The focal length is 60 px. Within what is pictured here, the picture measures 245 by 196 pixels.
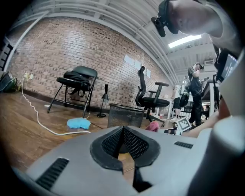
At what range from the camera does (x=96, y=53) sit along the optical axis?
1008mm

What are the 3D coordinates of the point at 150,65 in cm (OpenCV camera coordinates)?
(110.7, -127.8, 199.2)

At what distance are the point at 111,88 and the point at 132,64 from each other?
983 mm

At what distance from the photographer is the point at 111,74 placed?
1209mm

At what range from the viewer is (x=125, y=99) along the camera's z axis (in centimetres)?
142.6

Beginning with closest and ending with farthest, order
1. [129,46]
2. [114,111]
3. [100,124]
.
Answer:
[114,111] → [100,124] → [129,46]

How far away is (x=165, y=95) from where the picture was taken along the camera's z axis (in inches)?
104.01

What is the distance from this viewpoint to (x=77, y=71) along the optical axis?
30.67 inches

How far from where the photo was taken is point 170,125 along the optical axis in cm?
97.7

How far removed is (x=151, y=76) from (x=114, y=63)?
150.3 cm

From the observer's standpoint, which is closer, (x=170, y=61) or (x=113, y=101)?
(x=113, y=101)

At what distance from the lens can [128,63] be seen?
56.28 inches

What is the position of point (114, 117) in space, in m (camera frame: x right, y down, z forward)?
(-0.044, 0.098, 0.280)

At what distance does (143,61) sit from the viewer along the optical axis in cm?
174.6

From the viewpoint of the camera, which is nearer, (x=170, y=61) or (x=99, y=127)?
(x=99, y=127)

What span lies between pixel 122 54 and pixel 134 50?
58.8 centimetres

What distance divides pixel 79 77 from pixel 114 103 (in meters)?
0.863
